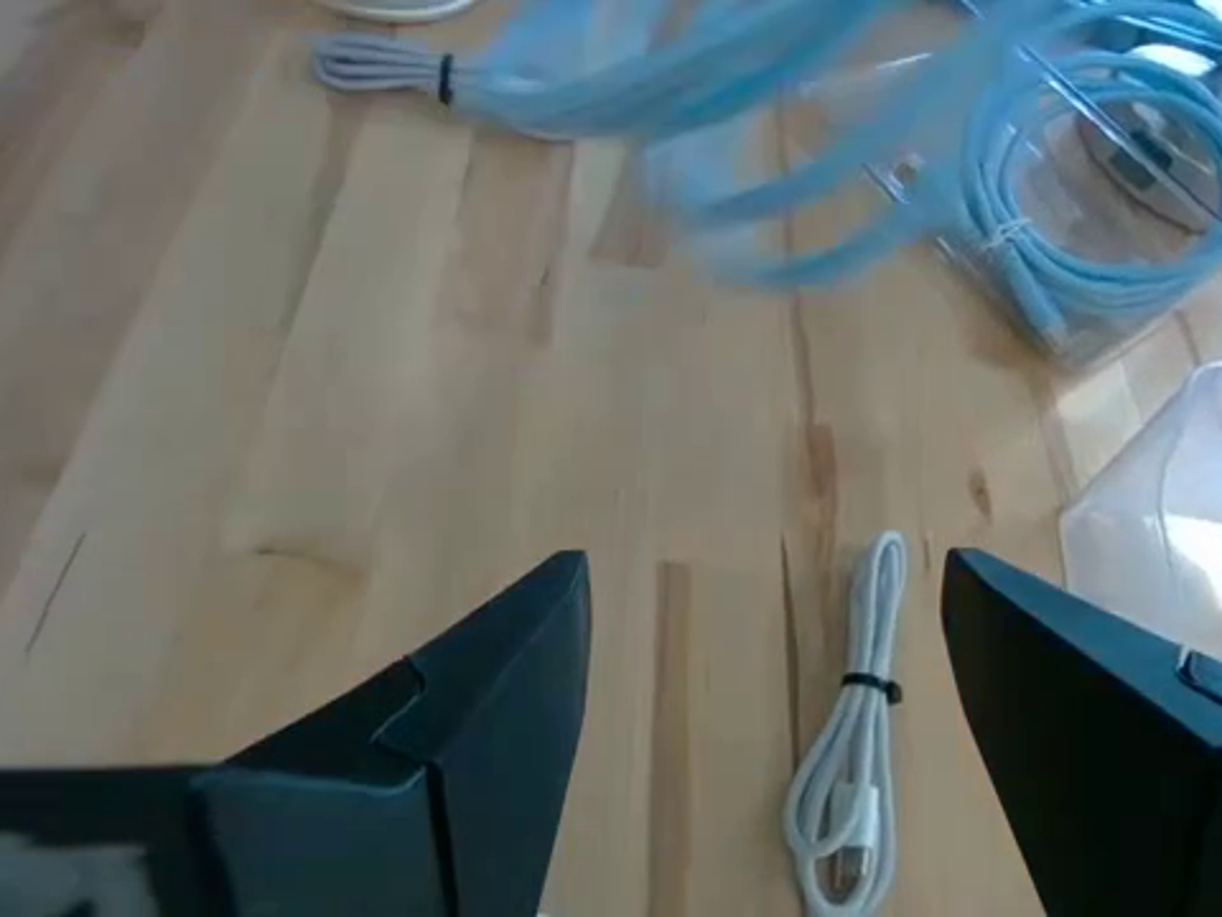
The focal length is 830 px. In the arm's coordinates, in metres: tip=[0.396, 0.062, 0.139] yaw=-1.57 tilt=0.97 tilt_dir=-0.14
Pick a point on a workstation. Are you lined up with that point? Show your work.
Workstation: pixel (337, 352)
Going straight down, the gripper lands at: (635, 812)
Gap right in the image ≈ -0.113 m
Gap up in the image ≈ 0.140 m
Image right, in the arm's axes = (cos(yaw), sin(yaw)) = (cos(-1.57), sin(-1.57)) = (0.001, -1.000)
Image up, in the arm's axes = (-sin(yaw), cos(yaw)) = (1.000, 0.001)
Move = gap right * image right + gap up * image up = -0.113 * (0.001, -1.000) + 0.140 * (1.000, 0.001) = (0.140, 0.113) m
Goal = tip + move = (0.396, 0.062) + (0.140, 0.113) = (0.536, 0.175) m
Distance to move = sqrt(0.140^2 + 0.113^2) = 0.180 m
Lined up (within 0.02 m)? 0.180 >= 0.02, so no
